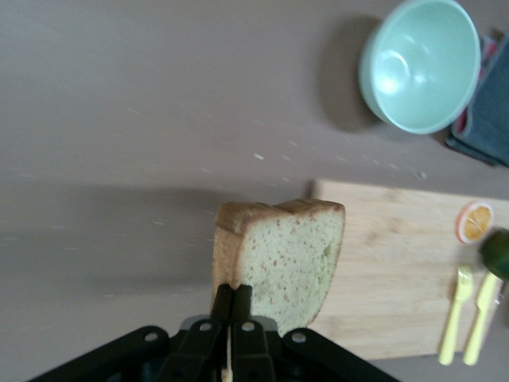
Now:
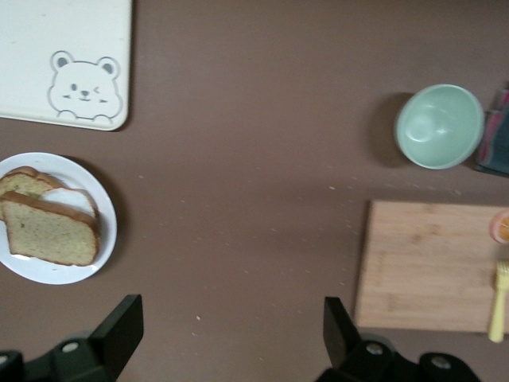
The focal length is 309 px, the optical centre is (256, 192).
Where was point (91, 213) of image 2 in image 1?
out of view
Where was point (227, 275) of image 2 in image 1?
[73, 303]
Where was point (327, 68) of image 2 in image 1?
out of view
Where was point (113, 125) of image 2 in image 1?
out of view
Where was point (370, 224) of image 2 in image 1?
hidden
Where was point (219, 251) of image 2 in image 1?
[58, 260]
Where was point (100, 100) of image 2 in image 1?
out of view
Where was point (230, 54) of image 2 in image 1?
out of view
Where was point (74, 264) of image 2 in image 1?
out of view
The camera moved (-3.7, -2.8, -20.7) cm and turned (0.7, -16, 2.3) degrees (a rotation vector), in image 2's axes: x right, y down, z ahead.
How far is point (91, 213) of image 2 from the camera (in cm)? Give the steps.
In image 1: out of view, so can't triangulate
Depth ≈ 49.9 cm
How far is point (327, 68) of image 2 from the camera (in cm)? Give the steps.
In image 1: out of view, so can't triangulate
Depth ≈ 47.5 cm
